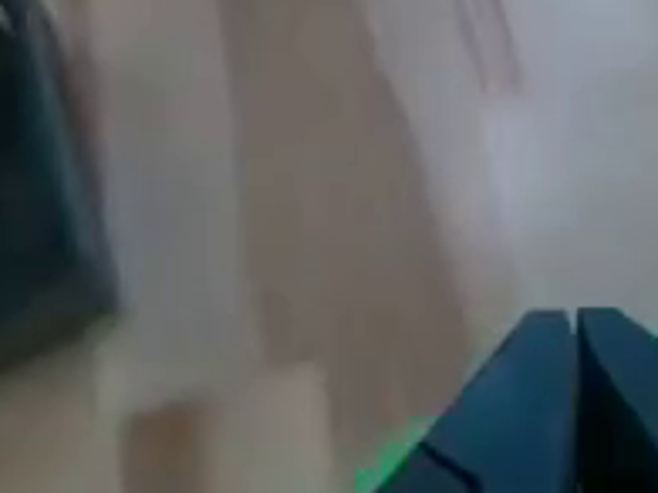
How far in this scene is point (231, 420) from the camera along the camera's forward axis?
0.733ft

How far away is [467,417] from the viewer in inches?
3.12

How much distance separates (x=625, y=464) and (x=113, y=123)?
0.198m

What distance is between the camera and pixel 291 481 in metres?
0.215

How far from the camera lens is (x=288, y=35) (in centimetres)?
25.3

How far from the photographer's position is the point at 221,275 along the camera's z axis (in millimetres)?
236

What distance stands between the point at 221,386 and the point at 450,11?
0.095 meters

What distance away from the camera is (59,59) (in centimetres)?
26.3

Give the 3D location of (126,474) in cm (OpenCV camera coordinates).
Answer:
(-3.9, 4.4, 22.6)

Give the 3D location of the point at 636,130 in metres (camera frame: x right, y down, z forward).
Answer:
(0.064, -0.024, 0.219)

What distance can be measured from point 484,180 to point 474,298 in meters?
0.026

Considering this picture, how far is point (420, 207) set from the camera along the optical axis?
0.746 ft

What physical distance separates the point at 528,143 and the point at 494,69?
20mm

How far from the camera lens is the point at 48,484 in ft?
0.757

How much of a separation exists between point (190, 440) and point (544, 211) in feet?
0.275

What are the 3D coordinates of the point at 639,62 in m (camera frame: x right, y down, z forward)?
(0.066, -0.039, 0.224)

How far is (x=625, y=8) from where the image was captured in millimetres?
230

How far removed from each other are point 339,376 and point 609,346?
0.426 feet
